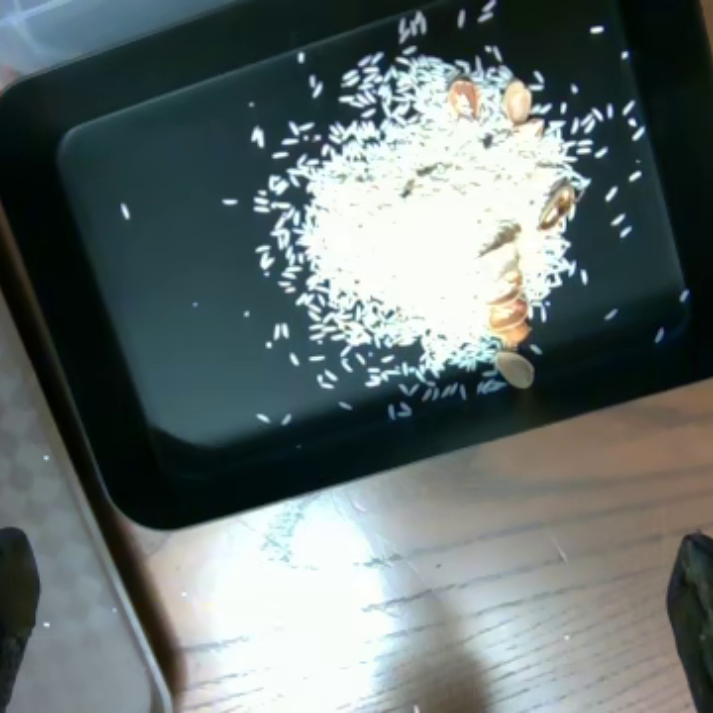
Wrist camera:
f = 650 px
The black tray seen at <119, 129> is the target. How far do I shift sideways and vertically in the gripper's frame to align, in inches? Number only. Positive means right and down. [-3.9, -1.7]
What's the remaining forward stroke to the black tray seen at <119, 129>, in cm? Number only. 22.4
